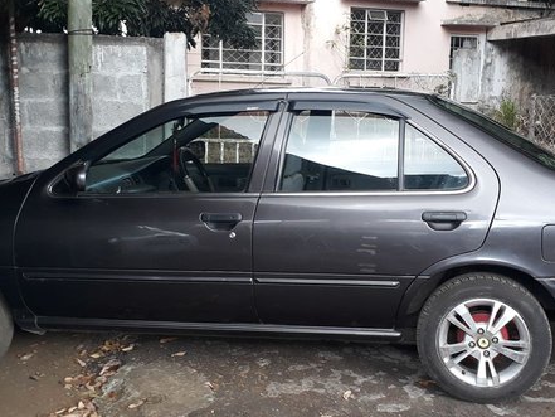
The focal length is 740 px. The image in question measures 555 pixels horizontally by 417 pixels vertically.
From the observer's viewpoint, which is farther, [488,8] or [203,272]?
[488,8]

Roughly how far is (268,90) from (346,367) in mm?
1643

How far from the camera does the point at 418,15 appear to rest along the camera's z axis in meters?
17.6

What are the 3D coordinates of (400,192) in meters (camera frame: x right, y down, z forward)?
(0.63, -0.08, 3.75)

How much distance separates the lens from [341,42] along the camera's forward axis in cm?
1691

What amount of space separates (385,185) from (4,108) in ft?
14.7

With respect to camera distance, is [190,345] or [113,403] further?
[190,345]

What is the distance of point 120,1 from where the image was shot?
760cm

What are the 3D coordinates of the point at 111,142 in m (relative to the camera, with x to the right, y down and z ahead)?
(-0.91, -0.36, 4.14)

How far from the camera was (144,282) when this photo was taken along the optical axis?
401 cm

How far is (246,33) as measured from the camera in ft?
35.3

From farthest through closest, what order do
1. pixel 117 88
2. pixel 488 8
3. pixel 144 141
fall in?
pixel 488 8 > pixel 117 88 > pixel 144 141

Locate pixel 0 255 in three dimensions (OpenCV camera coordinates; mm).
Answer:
(-1509, 255, 4132)

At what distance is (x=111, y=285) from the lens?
406 centimetres

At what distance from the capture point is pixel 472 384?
372 centimetres

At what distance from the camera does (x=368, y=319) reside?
384 cm

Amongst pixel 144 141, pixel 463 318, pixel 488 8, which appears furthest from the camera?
pixel 488 8

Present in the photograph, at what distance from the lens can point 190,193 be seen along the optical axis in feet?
13.1

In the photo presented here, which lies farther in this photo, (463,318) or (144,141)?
(144,141)

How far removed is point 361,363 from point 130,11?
4848 mm

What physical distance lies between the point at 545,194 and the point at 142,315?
222 centimetres

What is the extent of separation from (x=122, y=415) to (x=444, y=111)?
2.26 meters

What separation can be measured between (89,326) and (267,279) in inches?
42.5
